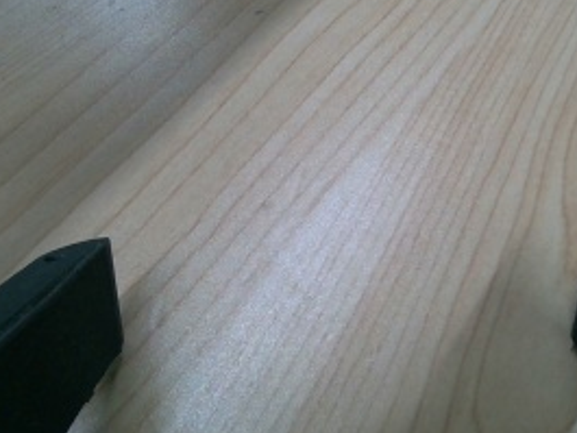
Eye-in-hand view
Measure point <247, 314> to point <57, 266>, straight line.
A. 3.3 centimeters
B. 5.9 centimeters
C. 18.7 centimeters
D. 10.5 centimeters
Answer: A
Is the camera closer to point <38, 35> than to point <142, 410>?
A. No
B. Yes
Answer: A
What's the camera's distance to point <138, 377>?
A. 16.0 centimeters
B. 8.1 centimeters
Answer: B
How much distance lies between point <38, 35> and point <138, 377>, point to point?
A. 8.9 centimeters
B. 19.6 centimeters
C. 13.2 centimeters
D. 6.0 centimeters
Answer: A
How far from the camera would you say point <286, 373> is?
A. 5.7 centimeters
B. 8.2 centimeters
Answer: B
